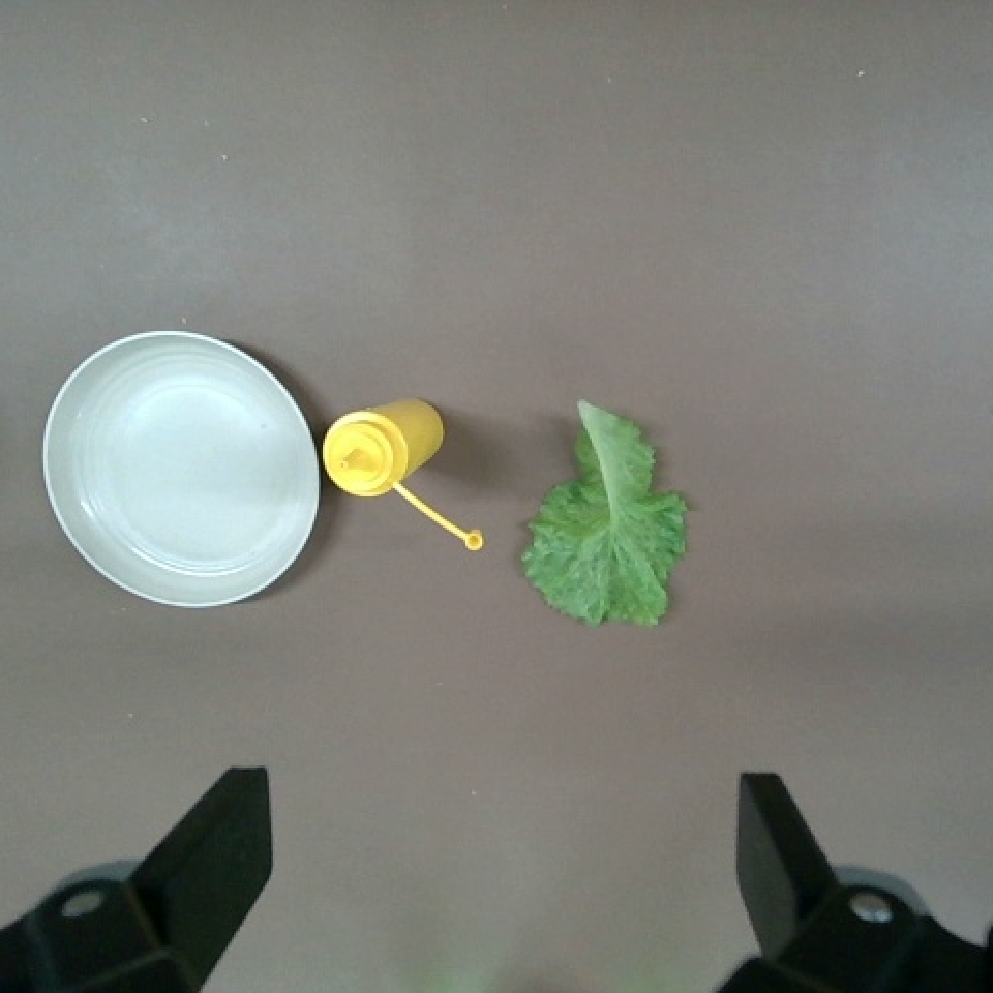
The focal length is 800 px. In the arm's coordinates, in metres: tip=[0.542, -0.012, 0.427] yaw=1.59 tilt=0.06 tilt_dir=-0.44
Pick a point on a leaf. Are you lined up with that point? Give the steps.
Leaf: pixel (607, 547)
Spot straight below the gripper: (558, 482)
Gap right in the picture ≈ 0.035 m
Gap up in the picture ≈ -0.045 m
Picture right, in the arm's axes = (cos(yaw), sin(yaw)) = (cos(1.59), sin(1.59)) = (-0.019, 1.000)
Picture up, in the arm's axes = (-sin(yaw), cos(yaw)) = (-1.000, -0.019)
Move = gap right × picture right + gap up × picture up = 0.035 × (-0.019, 1.000) + (-0.045) × (-1.000, -0.019) = (0.044, 0.036) m
New position = tip + move = (0.542, -0.012) + (0.044, 0.036) = (0.586, 0.024) m
Length of the move = √(0.044² + 0.036²) = 0.057 m
Lined up (within 0.02 m)? 0.057 ≥ 0.02, so no
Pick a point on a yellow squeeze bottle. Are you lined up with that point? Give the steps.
Yellow squeeze bottle: pixel (377, 445)
Spot straight below the gripper: (558, 482)
Gap right in the picture ≈ -0.092 m
Gap up in the picture ≈ 0.044 m
Picture right, in the arm's axes = (cos(yaw), sin(yaw)) = (cos(1.59), sin(1.59)) = (-0.019, 1.000)
Picture up, in the arm's axes = (-sin(yaw), cos(yaw)) = (-1.000, -0.019)
Move = gap right × picture right + gap up × picture up = -0.092 × (-0.019, 1.000) + 0.044 × (-1.000, -0.019) = (-0.042, -0.093) m
New position = tip + move = (0.542, -0.012) + (-0.042, -0.093) = (0.500, -0.105) m
Length of the move = √((-0.042)² + (-0.093)²) = 0.102 m
Lined up (within 0.02 m)? 0.102 ≥ 0.02, so no
